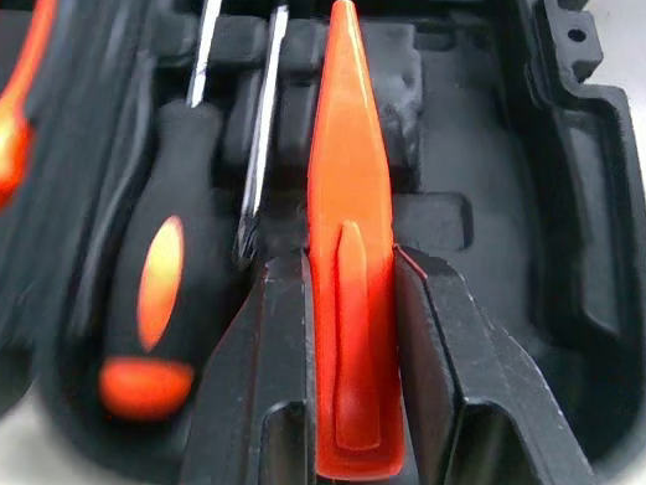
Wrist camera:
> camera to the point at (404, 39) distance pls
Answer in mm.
145 mm.
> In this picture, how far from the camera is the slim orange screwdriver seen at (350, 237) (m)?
0.091 m.
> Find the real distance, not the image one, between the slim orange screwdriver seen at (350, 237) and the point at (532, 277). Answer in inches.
2.6 in.
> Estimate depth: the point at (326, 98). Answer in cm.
10.2 cm.
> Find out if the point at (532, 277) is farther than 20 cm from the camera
Nope.
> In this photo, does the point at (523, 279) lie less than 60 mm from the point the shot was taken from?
Nope.
